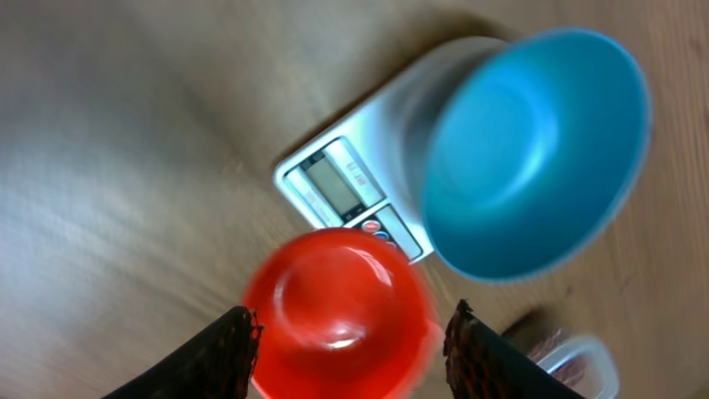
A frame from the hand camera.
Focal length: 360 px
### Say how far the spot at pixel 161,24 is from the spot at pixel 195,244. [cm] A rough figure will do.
It's about 16 cm.

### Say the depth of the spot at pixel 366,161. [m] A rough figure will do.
0.28 m.

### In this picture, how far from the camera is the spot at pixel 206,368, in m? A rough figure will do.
Somewhere near 0.07 m.

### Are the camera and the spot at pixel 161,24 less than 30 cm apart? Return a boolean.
True

